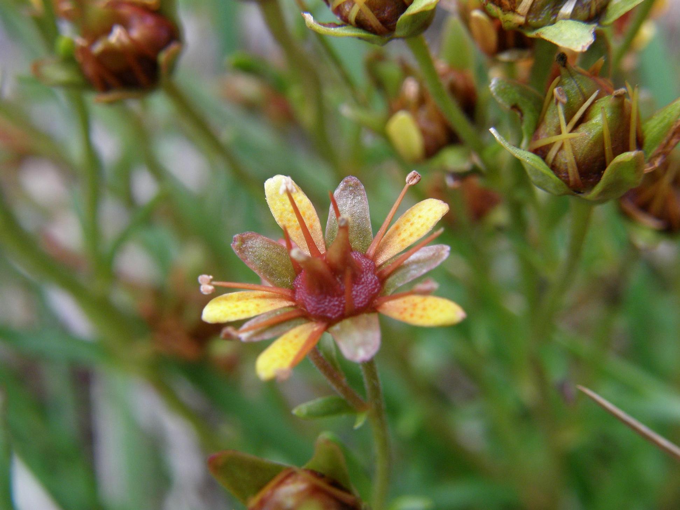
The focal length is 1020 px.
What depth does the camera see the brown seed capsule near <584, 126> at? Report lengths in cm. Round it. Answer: 5cm
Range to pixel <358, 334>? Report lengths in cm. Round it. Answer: 5cm
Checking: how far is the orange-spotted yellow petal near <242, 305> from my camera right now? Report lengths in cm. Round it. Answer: 5cm
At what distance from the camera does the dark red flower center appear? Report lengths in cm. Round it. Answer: 5cm
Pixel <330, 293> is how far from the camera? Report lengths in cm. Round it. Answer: 5cm
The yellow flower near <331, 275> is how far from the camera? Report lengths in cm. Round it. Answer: 5cm
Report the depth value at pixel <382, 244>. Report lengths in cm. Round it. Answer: 5cm
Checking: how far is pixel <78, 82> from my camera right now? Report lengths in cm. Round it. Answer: 7cm
